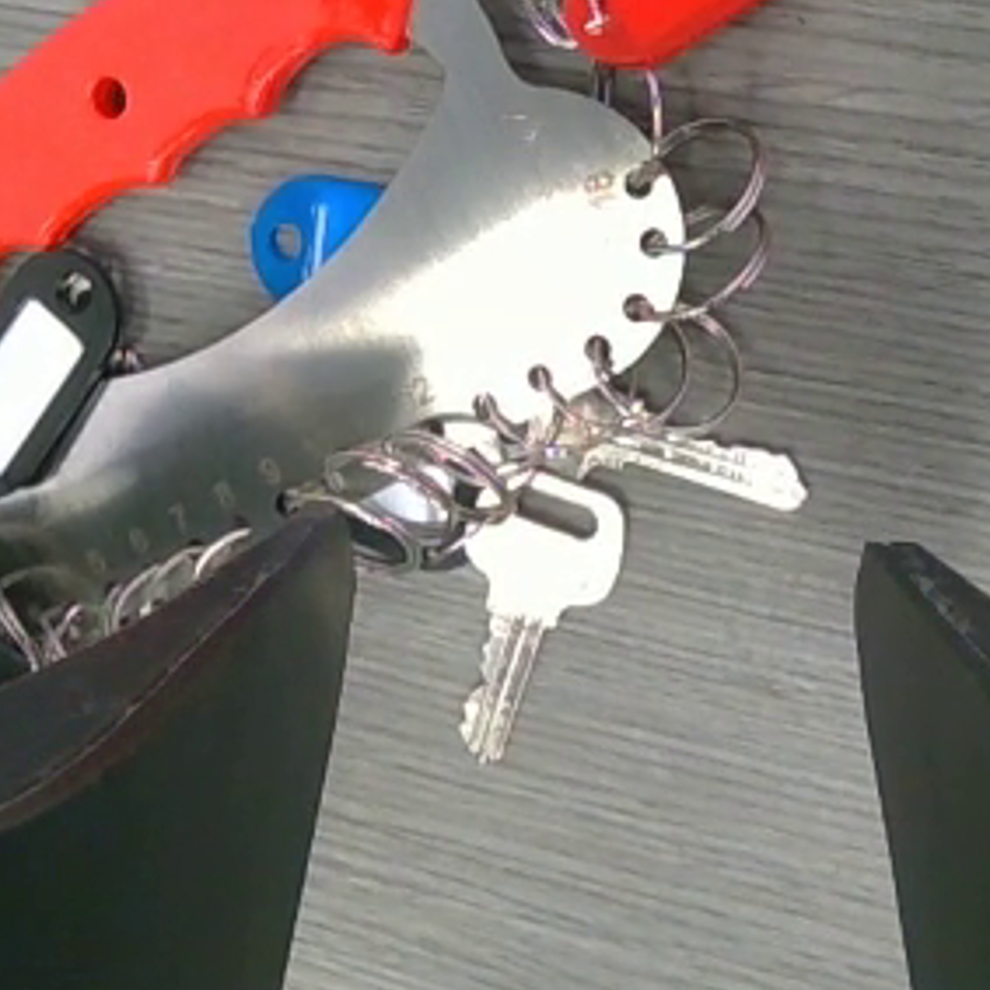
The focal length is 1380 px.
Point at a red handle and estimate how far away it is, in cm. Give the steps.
Position in the image: (208, 36)
Opposite edges: (93, 4), (187, 151)
Size in the image = √((187 − 93)² + (151 − 4)²) = 174 px
Actual size ≈ 2.7 cm
Depth = focal length × actual size ÷ size in the image = 1380 × 2.7 ÷ 174 = 21.4 cm
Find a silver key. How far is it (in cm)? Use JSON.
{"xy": [550, 571], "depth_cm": 21.8}
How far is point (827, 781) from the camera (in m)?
0.215
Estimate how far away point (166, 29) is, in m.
0.208
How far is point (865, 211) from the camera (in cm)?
19.6
